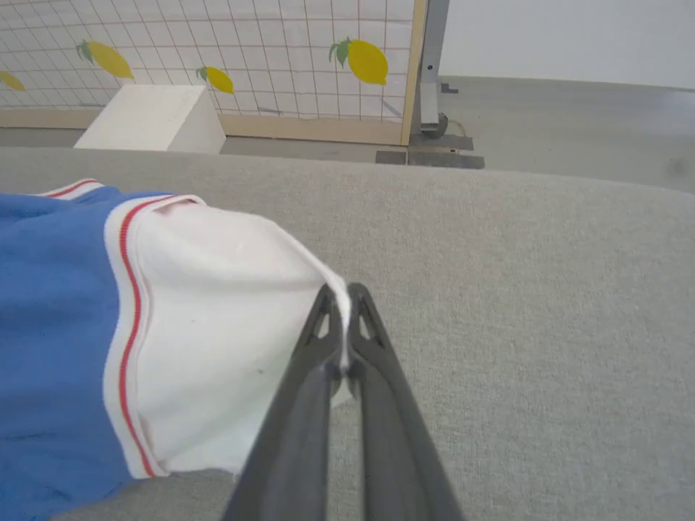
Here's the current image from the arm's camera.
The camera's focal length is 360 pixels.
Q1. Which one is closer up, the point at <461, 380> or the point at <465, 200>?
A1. the point at <461, 380>

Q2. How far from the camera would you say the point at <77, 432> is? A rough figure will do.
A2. 151 millimeters

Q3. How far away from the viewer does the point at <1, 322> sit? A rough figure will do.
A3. 156 millimeters

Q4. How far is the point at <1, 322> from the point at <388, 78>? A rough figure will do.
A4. 760 millimeters

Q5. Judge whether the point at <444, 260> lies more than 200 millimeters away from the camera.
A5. yes

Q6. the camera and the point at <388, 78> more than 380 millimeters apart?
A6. yes

